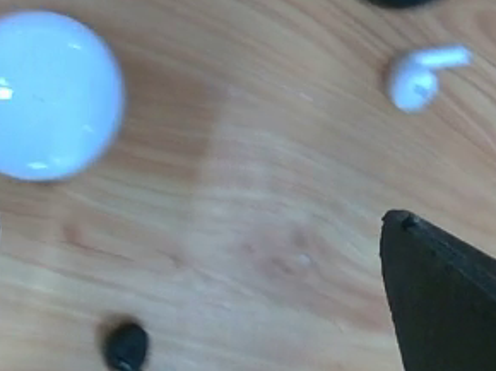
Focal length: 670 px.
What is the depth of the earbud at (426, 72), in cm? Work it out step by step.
Physical span ≈ 1.4 cm
Edge pixels: (407, 53), (437, 84)
Apparent span = √((437 − 407)² + (84 − 53)²) = 43 px
Distance from the camera = focal length × physical span / apparent span = 670 × 1.4 / 43 = 21.8 cm
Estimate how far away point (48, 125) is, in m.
0.189
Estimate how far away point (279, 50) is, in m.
0.224
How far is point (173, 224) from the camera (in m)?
0.223
